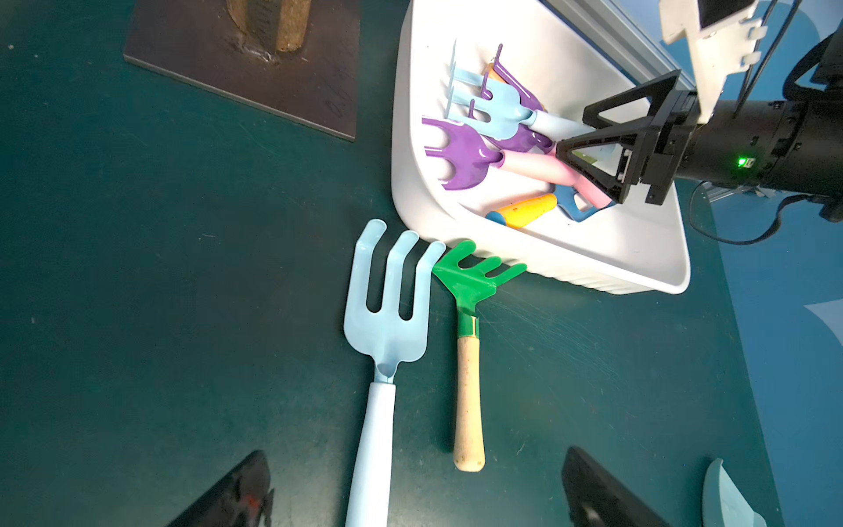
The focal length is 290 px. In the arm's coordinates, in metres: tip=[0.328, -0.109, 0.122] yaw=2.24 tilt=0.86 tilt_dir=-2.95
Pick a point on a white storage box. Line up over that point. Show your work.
White storage box: at (621, 253)
Where the gripper would land: (335, 405)
Error right in the picture ≈ 0.337 m
Error up in the picture ≈ 0.147 m
Picture right, in the arm's axes = (cos(yaw), sin(yaw)) = (cos(2.24), sin(2.24)) = (-0.620, 0.784)
Picture up, in the arm's axes = (-sin(yaw), cos(yaw)) = (-0.784, -0.620)
Move = error right * picture right + error up * picture up = 0.337 * (-0.620, 0.784) + 0.147 * (-0.784, -0.620) = (-0.324, 0.173) m
Target = tip + move = (0.328, -0.109) + (-0.324, 0.173) = (0.004, 0.064) m
Distance to move = sqrt((-0.324)^2 + 0.173^2) = 0.367 m
Already lined up (within 0.02 m)? 0.367 >= 0.02, so no
